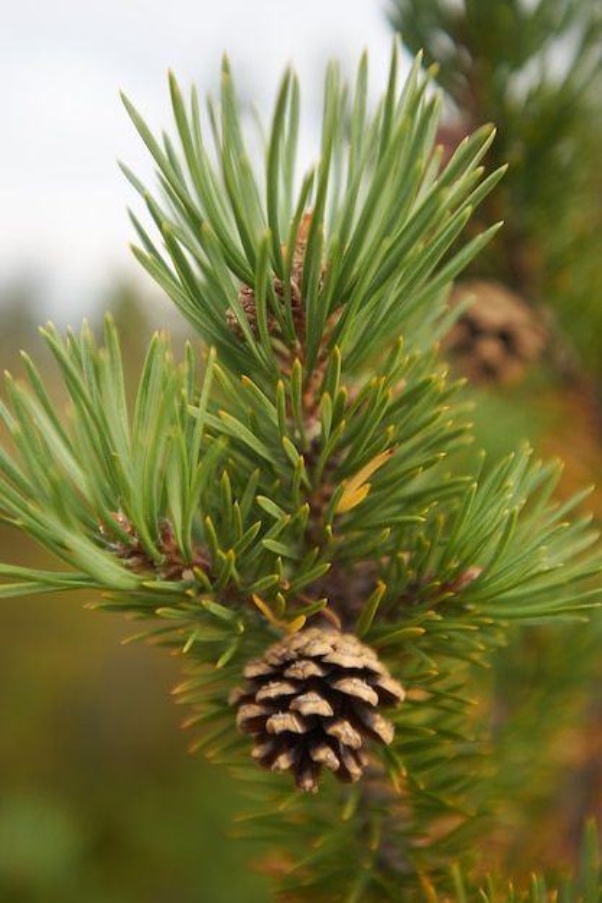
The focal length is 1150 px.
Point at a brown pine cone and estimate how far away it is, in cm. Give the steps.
Pixel: (315, 706)
Endpoints: (256, 739), (384, 667)
Span in the image = √((384 - 256)² + (739 - 667)²) = 147 px
True span ≈ 3.3 cm
Depth = focal length · true span / span in the image = 1150 · 3.3 / 147 = 25.8 cm
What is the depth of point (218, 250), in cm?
25.0
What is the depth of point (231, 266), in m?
0.253
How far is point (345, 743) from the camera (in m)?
0.253
